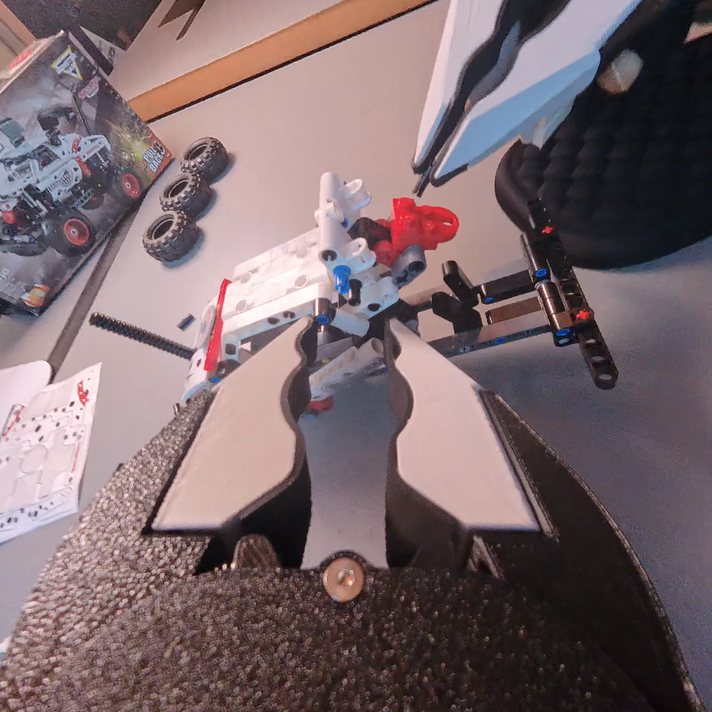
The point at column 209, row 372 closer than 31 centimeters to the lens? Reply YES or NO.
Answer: YES
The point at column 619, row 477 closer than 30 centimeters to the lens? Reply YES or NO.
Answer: YES
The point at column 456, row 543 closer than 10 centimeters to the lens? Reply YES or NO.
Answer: YES
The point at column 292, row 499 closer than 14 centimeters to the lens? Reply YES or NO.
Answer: YES
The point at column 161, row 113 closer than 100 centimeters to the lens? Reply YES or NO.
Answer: YES
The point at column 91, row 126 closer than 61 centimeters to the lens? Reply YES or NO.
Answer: YES
